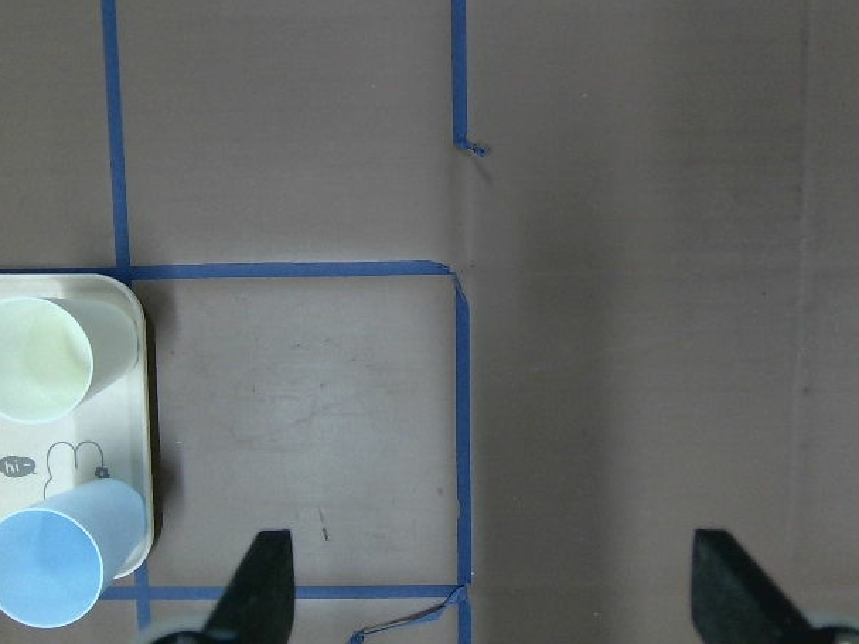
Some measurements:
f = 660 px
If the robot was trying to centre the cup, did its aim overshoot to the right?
Yes
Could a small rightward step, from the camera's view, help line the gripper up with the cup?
No
